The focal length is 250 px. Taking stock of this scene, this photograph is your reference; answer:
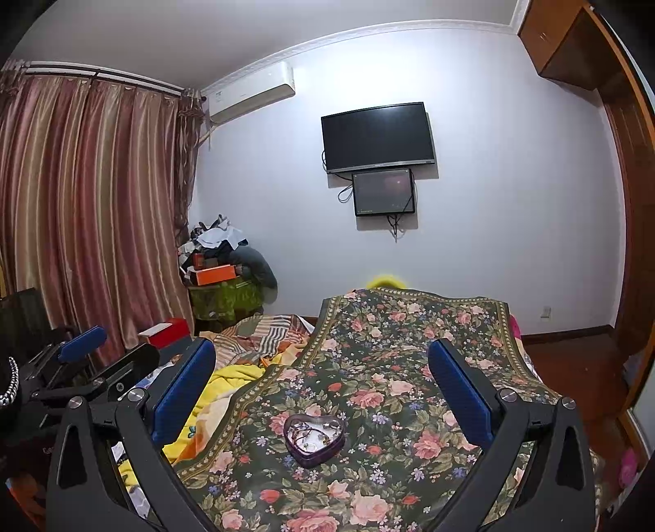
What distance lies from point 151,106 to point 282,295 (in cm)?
211.8

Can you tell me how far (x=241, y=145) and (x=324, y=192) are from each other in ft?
2.929

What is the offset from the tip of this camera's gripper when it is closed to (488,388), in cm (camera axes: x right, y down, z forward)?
(6.2, 0.7, -5.9)

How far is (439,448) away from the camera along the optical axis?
28.4 cm

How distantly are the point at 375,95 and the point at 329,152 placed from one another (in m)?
0.558

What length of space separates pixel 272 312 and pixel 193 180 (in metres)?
1.453

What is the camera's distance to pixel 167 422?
6.5cm

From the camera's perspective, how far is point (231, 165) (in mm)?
1991

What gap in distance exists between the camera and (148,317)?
1.575 m

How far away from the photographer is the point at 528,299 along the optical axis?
1320 millimetres

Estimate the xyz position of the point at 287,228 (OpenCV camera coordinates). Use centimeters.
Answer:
(-24.0, -32.6, 190.0)

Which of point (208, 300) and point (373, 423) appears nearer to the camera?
point (373, 423)

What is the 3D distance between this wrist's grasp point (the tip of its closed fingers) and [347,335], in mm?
723

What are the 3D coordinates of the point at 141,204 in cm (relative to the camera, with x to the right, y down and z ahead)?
(-137.7, -51.3, 156.0)

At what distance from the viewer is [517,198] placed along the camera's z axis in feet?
4.041

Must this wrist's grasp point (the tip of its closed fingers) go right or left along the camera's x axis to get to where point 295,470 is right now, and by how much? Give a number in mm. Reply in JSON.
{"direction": "left", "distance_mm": 37}

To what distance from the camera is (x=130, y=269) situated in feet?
4.877

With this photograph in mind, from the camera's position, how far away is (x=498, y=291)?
140.7cm

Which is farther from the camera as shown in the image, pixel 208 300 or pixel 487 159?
pixel 208 300

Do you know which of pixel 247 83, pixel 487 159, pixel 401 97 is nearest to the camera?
pixel 487 159

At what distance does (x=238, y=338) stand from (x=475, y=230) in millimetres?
1563

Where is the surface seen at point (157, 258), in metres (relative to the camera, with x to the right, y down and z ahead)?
(-1.253, -0.101, 1.674)

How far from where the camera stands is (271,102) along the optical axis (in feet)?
5.724

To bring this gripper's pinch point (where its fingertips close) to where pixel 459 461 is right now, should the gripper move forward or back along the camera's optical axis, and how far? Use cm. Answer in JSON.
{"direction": "forward", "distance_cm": 10.5}

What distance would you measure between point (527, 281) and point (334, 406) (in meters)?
1.668

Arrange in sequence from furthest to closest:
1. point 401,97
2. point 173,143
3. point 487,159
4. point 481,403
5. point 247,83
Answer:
point 173,143 → point 247,83 → point 401,97 → point 487,159 → point 481,403
